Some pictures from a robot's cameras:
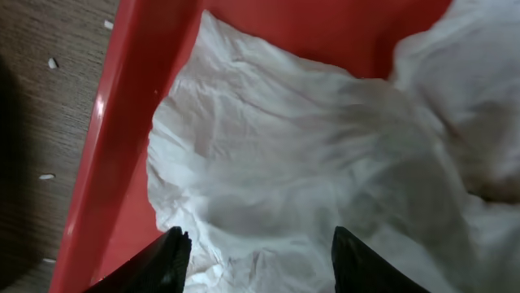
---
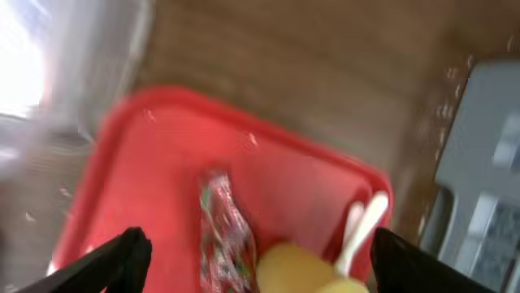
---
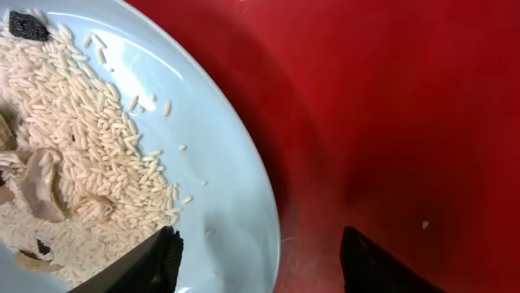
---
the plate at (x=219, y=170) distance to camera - 105 mm
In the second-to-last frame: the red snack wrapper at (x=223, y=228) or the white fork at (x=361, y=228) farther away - the white fork
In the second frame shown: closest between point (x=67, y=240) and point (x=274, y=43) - point (x=67, y=240)
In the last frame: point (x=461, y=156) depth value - 89 mm
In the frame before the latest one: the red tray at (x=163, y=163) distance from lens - 211 mm
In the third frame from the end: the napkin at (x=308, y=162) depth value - 105 mm
